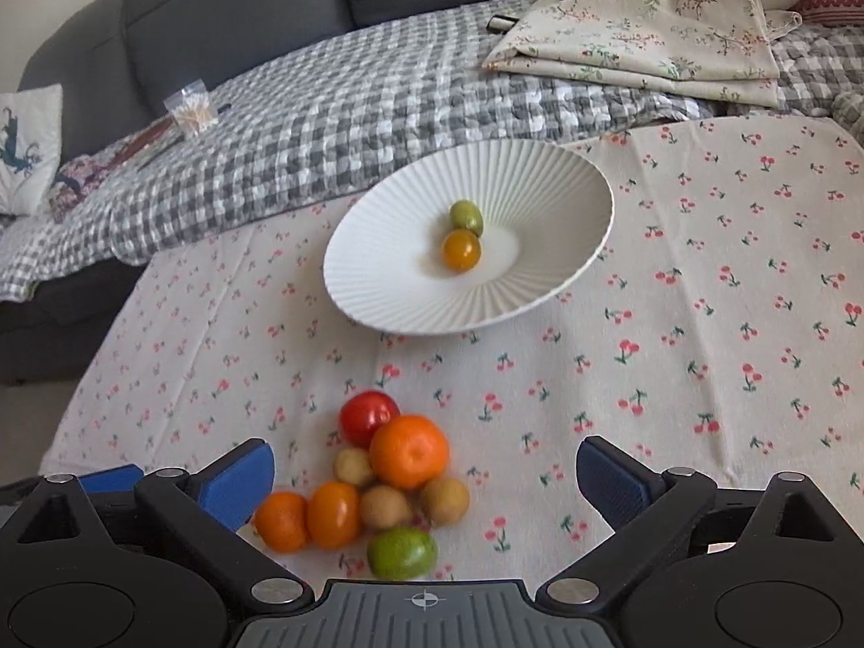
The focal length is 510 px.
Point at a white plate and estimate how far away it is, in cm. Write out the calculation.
Position in the image: (544, 201)
Edge pixels: (325, 281), (611, 192)
Apparent size = √((611 − 325)² + (281 − 192)²) = 300 px
Actual size ≈ 21.2 cm
Depth = focal length × actual size ÷ apparent size = 510 × 21.2 ÷ 300 = 36.0 cm
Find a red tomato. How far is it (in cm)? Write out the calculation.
Position in the image: (367, 411)
Edge pixels: (344, 438), (385, 394)
Apparent size = √((385 − 344)² + (438 − 394)²) = 60 px
Actual size ≈ 3.6 cm
Depth = focal length × actual size ÷ apparent size = 510 × 3.6 ÷ 60 = 30.6 cm
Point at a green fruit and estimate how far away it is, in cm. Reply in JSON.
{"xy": [400, 554], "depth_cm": 22.5}
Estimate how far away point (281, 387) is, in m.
0.363
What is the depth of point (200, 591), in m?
0.054
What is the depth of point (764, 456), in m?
0.208
